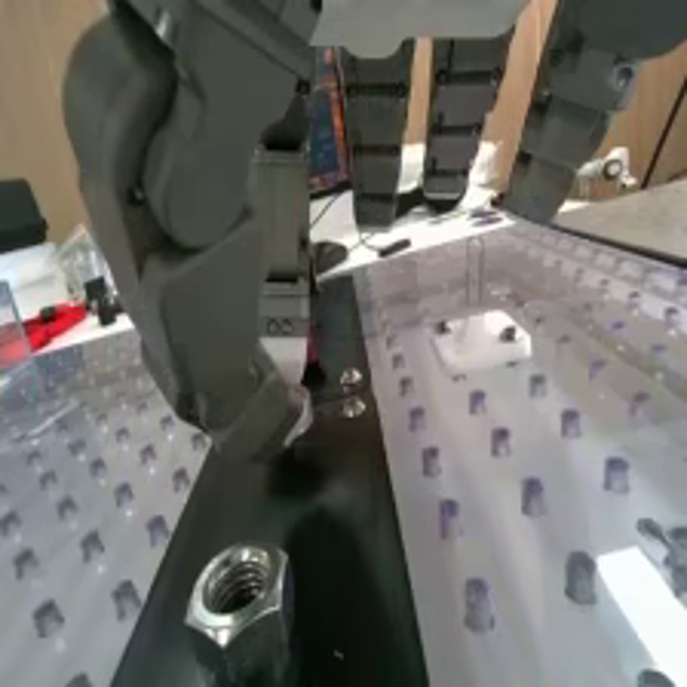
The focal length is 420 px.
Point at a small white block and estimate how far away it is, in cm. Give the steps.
Position in the image: (483, 341)
Edges: (438, 350), (525, 332)
Apparent size = √((525 - 438)² + (350 - 332)²) = 89 px
Real size ≈ 3.9 cm
Distance = focal length × real size / apparent size = 420 × 3.9 / 89 = 18.4 cm
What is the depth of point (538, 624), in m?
0.090
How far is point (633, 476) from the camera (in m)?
0.117
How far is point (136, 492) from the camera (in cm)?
17.0
